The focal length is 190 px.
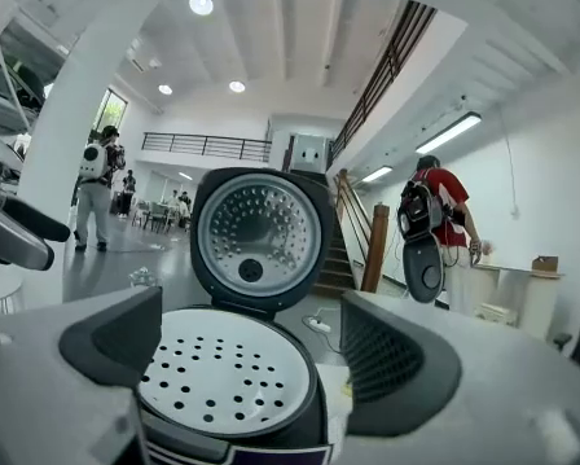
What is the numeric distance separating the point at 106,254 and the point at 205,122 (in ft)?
17.107

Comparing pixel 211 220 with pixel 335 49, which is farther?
pixel 335 49

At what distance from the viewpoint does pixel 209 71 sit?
445.8cm

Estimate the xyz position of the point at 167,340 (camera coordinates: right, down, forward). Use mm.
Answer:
(-182, 179, 261)

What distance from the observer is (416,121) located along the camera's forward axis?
2199 millimetres

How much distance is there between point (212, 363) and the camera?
257mm

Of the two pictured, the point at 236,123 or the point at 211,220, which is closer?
the point at 211,220

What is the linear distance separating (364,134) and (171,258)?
3656 millimetres

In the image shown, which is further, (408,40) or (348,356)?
(408,40)

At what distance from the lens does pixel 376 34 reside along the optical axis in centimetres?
311.2

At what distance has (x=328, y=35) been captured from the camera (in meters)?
3.387

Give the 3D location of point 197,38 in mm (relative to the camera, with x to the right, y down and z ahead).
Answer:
(-2209, -5000, 3160)

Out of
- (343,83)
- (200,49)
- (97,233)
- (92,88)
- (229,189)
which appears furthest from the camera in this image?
(343,83)

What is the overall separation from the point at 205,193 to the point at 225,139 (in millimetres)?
6148

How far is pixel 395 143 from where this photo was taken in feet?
9.447

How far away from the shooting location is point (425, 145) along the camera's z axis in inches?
94.27

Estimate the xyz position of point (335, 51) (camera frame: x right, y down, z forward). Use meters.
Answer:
(1.452, -4.615, 3.856)

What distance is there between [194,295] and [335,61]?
625.7cm

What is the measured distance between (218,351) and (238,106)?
671.0 cm

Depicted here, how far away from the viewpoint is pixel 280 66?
457.6cm

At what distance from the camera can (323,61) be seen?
427.6 cm

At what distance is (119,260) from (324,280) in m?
2.755

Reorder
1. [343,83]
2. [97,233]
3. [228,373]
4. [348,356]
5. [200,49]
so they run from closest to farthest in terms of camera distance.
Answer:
1. [348,356]
2. [228,373]
3. [97,233]
4. [200,49]
5. [343,83]
